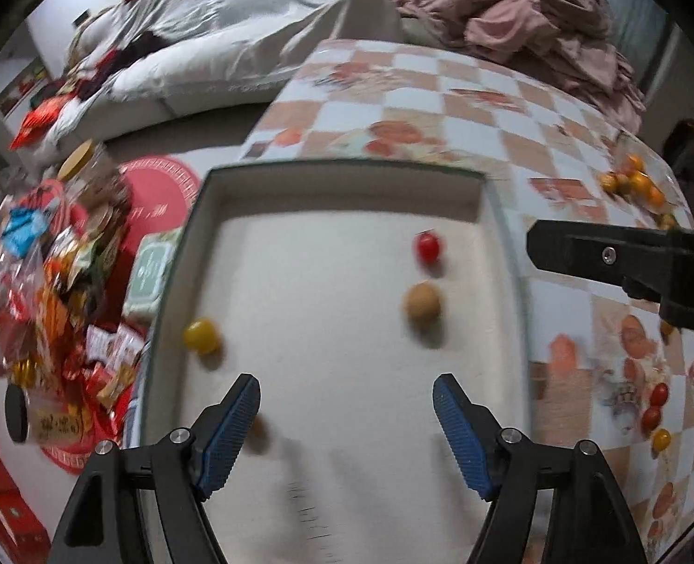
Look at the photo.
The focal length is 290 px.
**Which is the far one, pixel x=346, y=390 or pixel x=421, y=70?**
Pixel x=421, y=70, by depth.

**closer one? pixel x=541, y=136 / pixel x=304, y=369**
Pixel x=304, y=369.

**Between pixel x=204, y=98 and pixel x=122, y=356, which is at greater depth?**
That's pixel x=204, y=98.

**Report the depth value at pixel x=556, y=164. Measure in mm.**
About 240 mm from the camera.

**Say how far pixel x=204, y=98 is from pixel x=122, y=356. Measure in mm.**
roughly 1110 mm

